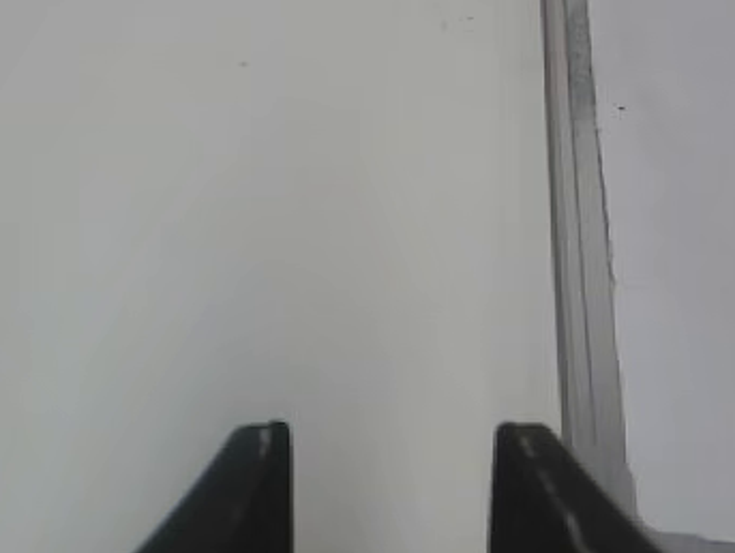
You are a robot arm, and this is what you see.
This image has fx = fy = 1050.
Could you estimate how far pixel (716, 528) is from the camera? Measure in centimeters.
about 35.8 centimeters
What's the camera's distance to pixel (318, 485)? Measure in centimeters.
about 37.0 centimeters
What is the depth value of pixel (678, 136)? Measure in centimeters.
about 45.5 centimeters
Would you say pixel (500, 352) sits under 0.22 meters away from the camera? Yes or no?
no
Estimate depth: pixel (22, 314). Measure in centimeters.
about 41.2 centimeters
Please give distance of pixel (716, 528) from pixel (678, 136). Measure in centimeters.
about 17.4 centimeters
